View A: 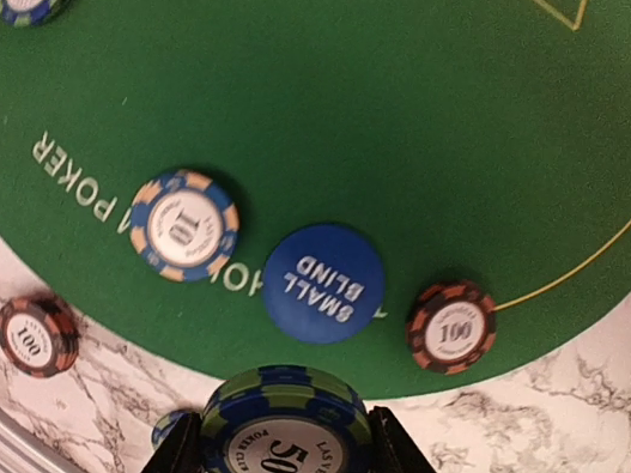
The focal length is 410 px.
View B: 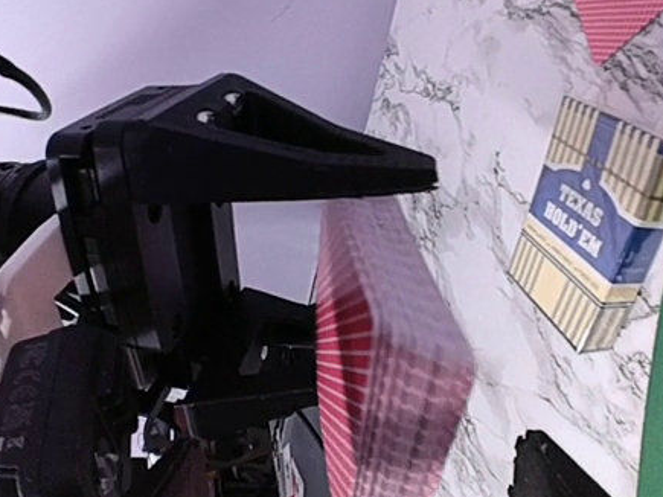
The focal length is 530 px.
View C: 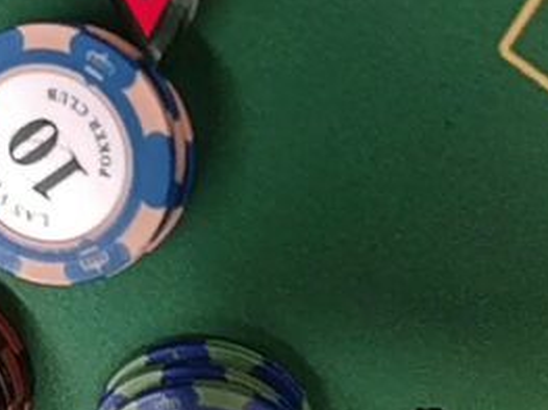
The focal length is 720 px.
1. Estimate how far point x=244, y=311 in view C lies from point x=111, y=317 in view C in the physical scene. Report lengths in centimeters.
2.3 cm
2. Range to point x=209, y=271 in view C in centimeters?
12.0 cm
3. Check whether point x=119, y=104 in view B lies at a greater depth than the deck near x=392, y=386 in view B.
yep
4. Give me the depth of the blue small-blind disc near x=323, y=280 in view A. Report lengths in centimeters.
16.0 cm
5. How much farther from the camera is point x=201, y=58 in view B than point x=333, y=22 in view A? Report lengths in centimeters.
36.0 cm
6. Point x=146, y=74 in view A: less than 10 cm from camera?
nope
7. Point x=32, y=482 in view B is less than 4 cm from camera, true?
nope
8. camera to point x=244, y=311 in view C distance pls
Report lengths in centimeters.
12.1 cm
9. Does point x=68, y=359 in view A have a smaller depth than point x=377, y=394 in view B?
nope
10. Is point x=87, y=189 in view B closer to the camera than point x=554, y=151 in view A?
yep
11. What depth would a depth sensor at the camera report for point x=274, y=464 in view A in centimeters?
8.0 cm
